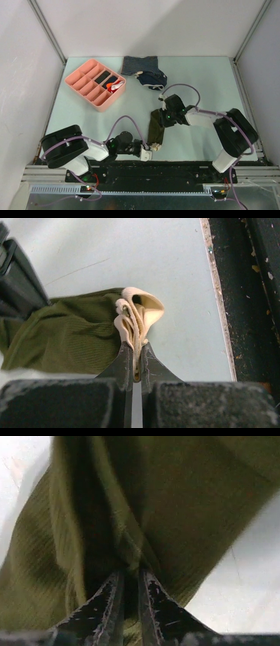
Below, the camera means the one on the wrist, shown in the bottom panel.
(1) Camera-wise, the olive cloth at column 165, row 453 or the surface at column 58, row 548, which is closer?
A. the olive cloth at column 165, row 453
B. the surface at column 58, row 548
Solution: A.
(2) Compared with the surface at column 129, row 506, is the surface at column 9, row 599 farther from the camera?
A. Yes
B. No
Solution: A.
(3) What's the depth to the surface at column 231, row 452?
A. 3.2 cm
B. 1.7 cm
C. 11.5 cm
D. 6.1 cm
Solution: C.
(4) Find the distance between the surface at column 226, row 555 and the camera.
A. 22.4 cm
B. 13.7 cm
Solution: B.
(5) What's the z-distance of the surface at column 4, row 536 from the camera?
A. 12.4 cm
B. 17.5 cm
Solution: B.
